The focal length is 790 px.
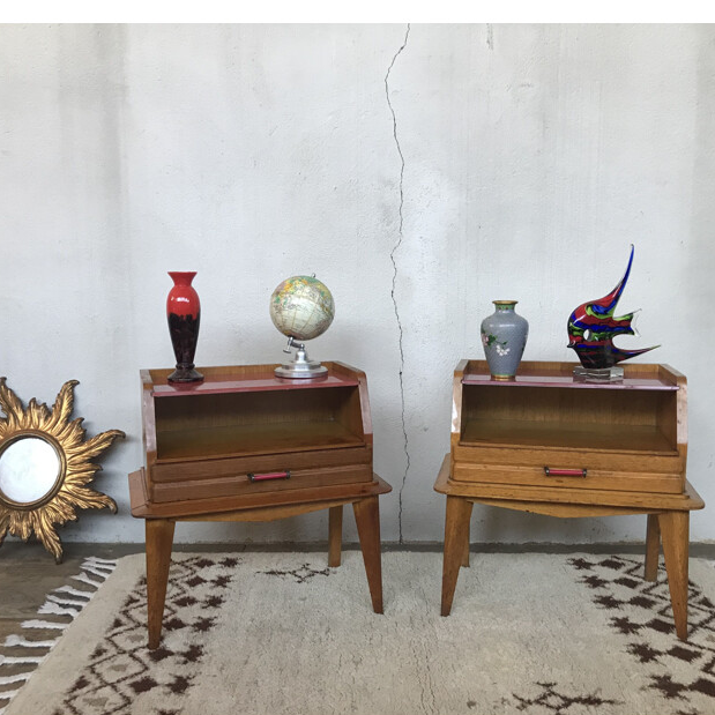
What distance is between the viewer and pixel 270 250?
3.57 metres

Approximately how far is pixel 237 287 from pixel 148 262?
1.36 ft

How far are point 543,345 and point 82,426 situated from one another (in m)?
2.15

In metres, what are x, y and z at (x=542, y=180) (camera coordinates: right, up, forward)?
(0.82, 0.78, 3.52)

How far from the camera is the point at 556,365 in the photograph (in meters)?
3.10

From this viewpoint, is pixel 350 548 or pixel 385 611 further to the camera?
pixel 350 548

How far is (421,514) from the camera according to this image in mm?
3697

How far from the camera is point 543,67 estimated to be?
348cm

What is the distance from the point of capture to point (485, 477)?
2.77 m

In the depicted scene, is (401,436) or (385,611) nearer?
(385,611)

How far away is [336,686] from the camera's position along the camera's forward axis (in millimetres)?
2344

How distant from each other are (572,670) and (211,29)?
2.91 meters

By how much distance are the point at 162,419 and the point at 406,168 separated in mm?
1530

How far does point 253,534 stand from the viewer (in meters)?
3.69

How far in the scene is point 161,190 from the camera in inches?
139

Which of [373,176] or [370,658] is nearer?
[370,658]

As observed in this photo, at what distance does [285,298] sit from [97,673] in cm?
137

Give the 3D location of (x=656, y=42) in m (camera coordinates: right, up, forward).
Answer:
(1.30, 1.36, 3.45)

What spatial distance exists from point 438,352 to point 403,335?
0.58ft

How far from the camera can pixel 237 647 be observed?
2604 mm

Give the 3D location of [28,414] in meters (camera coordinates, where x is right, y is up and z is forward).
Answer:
(-1.50, -0.26, 3.59)
